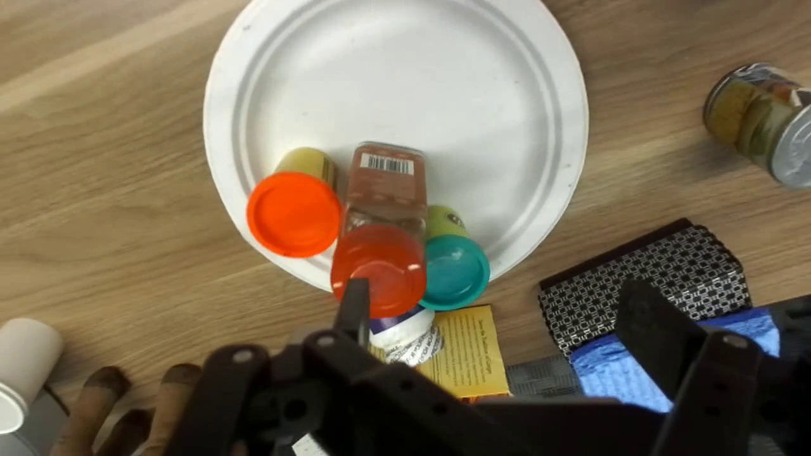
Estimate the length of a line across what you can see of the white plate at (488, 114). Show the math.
Physical size ≈ 21.8 cm
Edges: (204, 145), (587, 145)
Size in pixels = 587 - 204 = 383 px
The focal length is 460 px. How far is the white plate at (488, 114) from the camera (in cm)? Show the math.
Distance = focal length * physical size / size in pixels = 460 * 21.8 / 383 = 26.2 cm
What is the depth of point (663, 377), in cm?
13.2
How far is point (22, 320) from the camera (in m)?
0.36
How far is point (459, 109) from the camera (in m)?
0.27
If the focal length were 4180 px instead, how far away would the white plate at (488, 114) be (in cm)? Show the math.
Distance = focal length * physical size / size in pixels = 4180 * 21.8 / 383 = 237.9 cm
